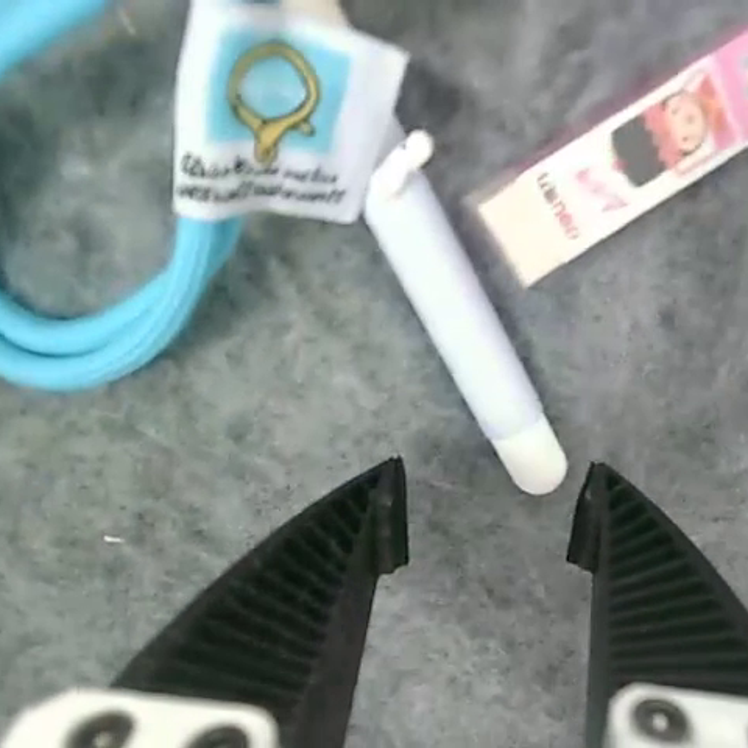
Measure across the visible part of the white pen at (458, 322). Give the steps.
Actual span ≈ 6.8 cm
Edges: (389, 157), (531, 494)
Span in the image = √((531 - 389)² + (494 - 157)²) = 366 px
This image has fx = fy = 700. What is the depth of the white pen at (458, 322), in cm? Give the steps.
Depth = focal length · actual span / span in the image = 700 · 6.8 / 366 = 13.0 cm
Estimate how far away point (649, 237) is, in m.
0.135
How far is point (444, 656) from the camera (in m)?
0.152
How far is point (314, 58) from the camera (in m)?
0.101
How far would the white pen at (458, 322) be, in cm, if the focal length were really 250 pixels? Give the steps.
Depth = focal length · actual span / span in the image = 250 · 6.8 / 366 = 4.6 cm
